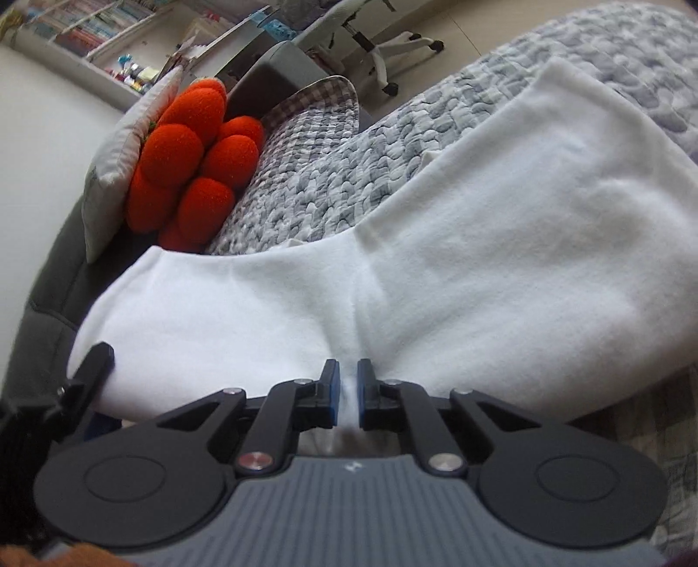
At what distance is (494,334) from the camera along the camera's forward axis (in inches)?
4.11

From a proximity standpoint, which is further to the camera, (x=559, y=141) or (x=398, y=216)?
(x=398, y=216)

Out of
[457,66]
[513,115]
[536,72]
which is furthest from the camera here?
[457,66]

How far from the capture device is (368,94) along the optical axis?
54.52 inches

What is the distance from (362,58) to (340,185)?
6.110ft

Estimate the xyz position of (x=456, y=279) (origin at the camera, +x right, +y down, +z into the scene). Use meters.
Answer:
(0.044, -0.004, 0.132)

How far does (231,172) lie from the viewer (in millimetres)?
555

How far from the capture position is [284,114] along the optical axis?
655mm

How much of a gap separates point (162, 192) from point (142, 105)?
23.3cm

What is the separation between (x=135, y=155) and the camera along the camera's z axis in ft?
1.640

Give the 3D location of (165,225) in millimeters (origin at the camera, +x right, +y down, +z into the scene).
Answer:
(-392, -135, 597)

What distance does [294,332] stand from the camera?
168mm

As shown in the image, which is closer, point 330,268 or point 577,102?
point 577,102

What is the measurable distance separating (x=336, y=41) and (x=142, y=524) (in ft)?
7.089

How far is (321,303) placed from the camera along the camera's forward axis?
0.570 ft

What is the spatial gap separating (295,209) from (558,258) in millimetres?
281

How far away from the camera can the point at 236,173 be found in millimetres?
559

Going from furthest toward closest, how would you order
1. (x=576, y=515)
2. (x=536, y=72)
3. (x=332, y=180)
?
(x=332, y=180) > (x=536, y=72) > (x=576, y=515)

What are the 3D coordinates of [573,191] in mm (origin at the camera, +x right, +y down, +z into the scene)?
(90, -40, 104)

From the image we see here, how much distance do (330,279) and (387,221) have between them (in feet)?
0.152

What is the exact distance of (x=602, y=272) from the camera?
86 mm

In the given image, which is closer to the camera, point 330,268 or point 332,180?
point 330,268

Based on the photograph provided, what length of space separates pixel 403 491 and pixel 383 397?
5.2cm
